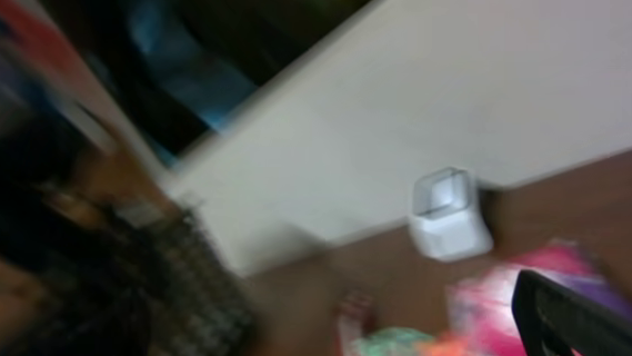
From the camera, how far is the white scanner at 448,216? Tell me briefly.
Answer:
The white scanner at 448,216 has a depth from the camera of 50.5 centimetres.
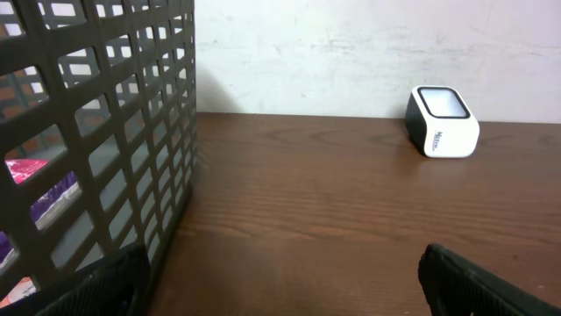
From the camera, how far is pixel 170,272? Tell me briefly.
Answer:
Pixel 170,272 has a depth from the camera of 27.9 centimetres.
